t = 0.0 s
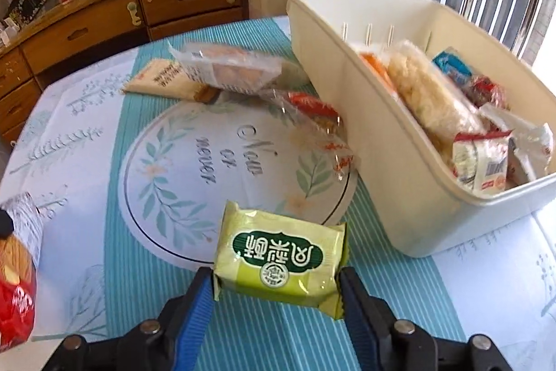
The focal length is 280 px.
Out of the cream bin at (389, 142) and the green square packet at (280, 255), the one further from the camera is the cream bin.
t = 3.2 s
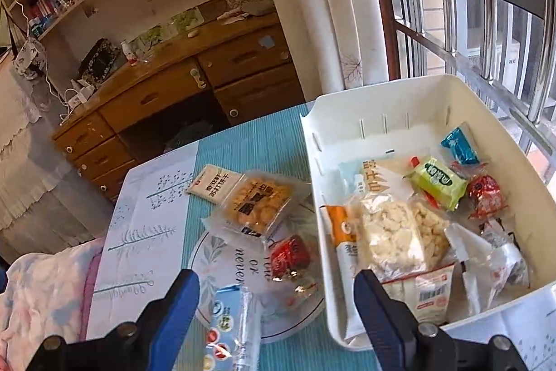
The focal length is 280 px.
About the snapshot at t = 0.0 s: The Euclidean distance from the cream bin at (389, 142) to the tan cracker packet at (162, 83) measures 25.4 centimeters.
